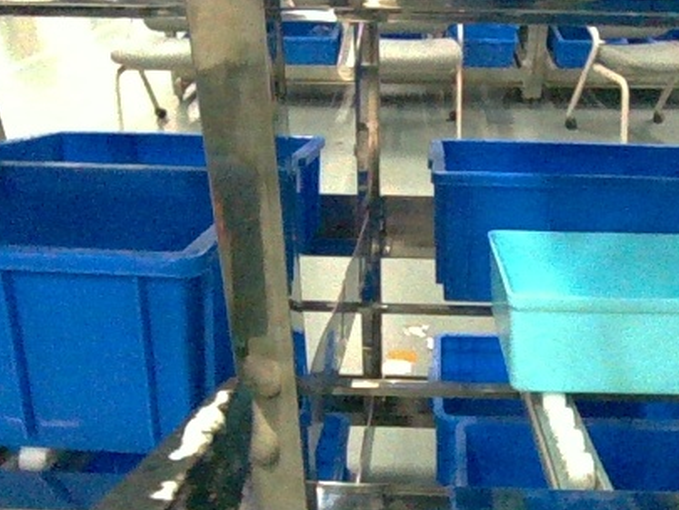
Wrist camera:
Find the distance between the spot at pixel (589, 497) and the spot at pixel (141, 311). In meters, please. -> Measured in 3D, the distance from the spot at pixel (589, 497) to the spot at pixel (141, 311) is 0.354 m.
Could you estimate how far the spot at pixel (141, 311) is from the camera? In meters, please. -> The spot at pixel (141, 311) appears at a camera distance of 0.503 m.
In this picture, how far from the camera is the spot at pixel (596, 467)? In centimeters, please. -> From the viewpoint of this photo, the spot at pixel (596, 467) is 54.3 cm away.
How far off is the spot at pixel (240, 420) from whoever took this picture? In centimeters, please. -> From the lens, the spot at pixel (240, 420) is about 9.5 cm away.
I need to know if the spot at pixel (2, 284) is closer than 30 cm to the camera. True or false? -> False.
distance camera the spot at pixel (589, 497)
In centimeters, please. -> The camera sees the spot at pixel (589, 497) at a depth of 48.7 cm.
